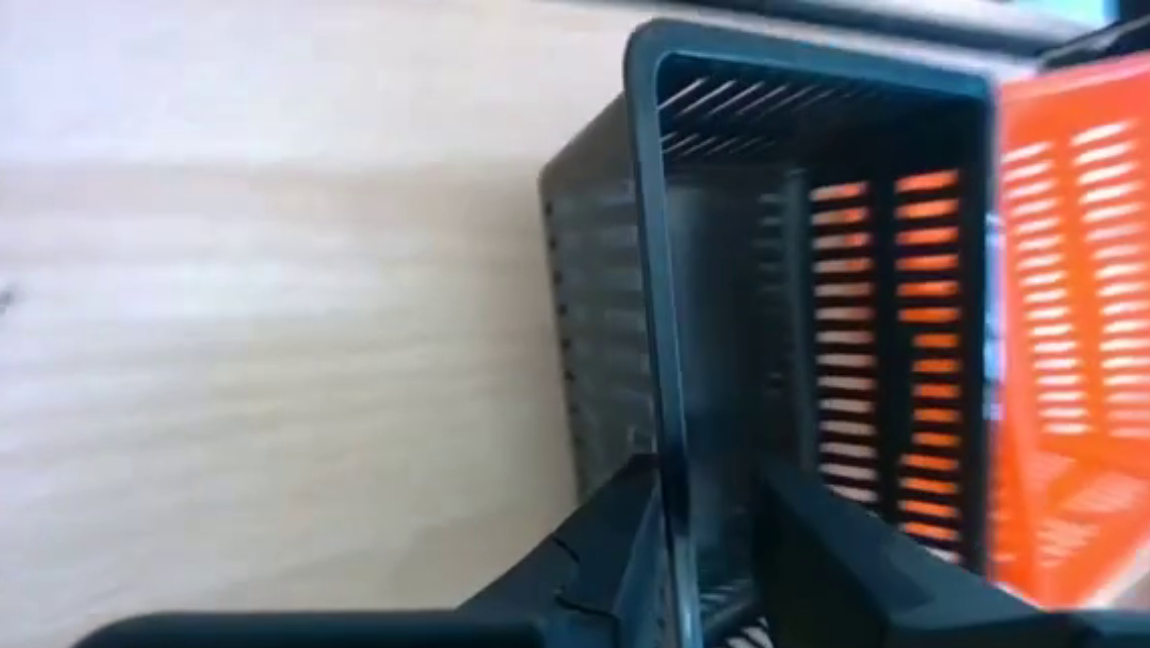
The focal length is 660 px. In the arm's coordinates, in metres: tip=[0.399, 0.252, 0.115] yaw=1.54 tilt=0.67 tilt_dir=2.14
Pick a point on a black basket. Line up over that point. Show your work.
Black basket: at (767, 190)
Where the gripper would land: (538, 448)
Error right in the image ≈ 0.065 m
Error up in the image ≈ 0.072 m
Image right, in the arm's axes = (cos(yaw), sin(yaw)) = (cos(1.54), sin(1.54)) = (0.031, 1.000)
Image up, in the arm's axes = (-sin(yaw), cos(yaw)) = (-1.000, 0.031)
Move = error right * image right + error up * image up = 0.065 * (0.031, 1.000) + 0.072 * (-1.000, 0.031) = (-0.070, 0.067) m
Goal = tip + move = (0.399, 0.252) + (-0.070, 0.067) = (0.329, 0.319) m
Length of the move = sqrt((-0.070)^2 + 0.067^2) = 0.097 m
Lined up already (within 0.02 m)? 0.097 >= 0.02, so no
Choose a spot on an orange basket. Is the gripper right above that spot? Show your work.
Orange basket: at (1100, 481)
Where the gripper would land: (538, 448)
Error right in the image ≈ 0.222 m
Error up in the image ≈ -0.023 m
Image right, in the arm's axes = (cos(yaw), sin(yaw)) = (cos(1.54), sin(1.54)) = (0.031, 1.000)
Image up, in the arm's axes = (-sin(yaw), cos(yaw)) = (-1.000, 0.031)
Move = error right * image right + error up * image up = 0.222 * (0.031, 1.000) + (-0.023) * (-1.000, 0.031) = (0.030, 0.221) m
Goal = tip + move = (0.399, 0.252) + (0.030, 0.221) = (0.429, 0.473) m
Length of the move = sqrt(0.030^2 + 0.221^2) = 0.223 m
Lined up (within 0.02 m)? 0.223 >= 0.02, so no
